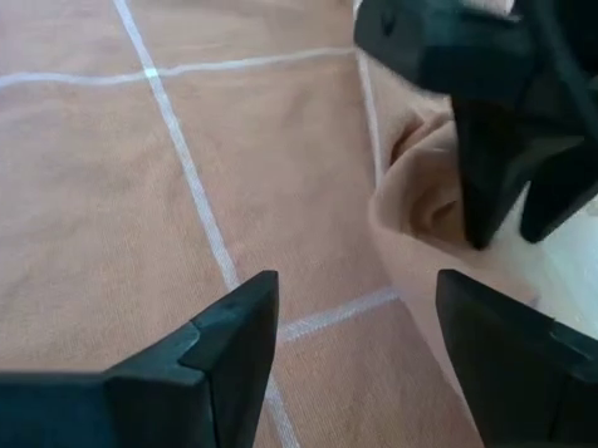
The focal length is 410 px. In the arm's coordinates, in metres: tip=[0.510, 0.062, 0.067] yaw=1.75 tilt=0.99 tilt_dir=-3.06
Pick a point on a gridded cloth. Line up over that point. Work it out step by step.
Gridded cloth: pixel (73, 188)
Where the gripper would land: (326, 369)
Gap right in the image ≈ -0.118 m
Gap up in the image ≈ 0.072 m
Image right, in the arm's axes = (cos(yaw), sin(yaw)) = (cos(1.75), sin(1.75)) = (-0.178, 0.984)
Image up, in the arm's axes = (-sin(yaw), cos(yaw)) = (-0.984, -0.178)
Move = gap right × image right + gap up × image up = -0.118 × (-0.178, 0.984) + 0.072 × (-0.984, -0.178) = (-0.050, -0.129) m
Target = tip + move = (0.510, 0.062) + (-0.050, -0.129) = (0.460, -0.067) m
Length of the move = √((-0.050)² + (-0.129)²) = 0.138 m
Lined up already (within 0.02 m)? 0.138 ≥ 0.02, so no
